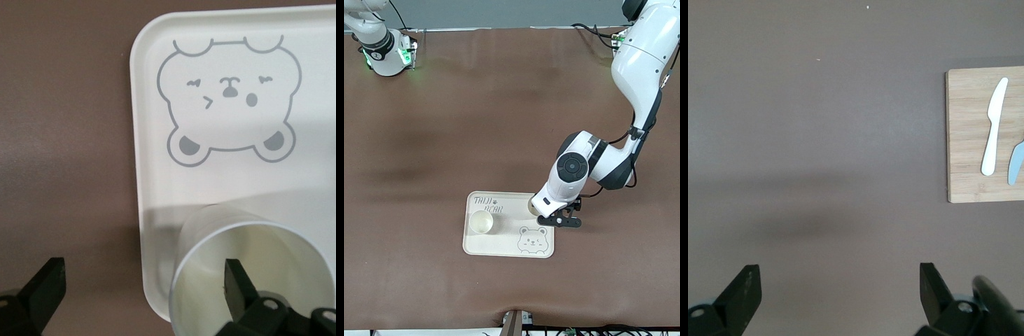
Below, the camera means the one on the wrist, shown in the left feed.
- shallower of the point at [203, 230] and the tray at [145, 210]: the point at [203, 230]
- depth of the point at [115, 287]: 0.209 m
- distance between the point at [203, 230] and the tray at [145, 210]: 0.063 m
- the point at [325, 178] distance from viewpoint: 0.204 m
- the point at [90, 257] z distance from camera: 0.207 m
- the point at [269, 234] distance to camera: 0.193 m
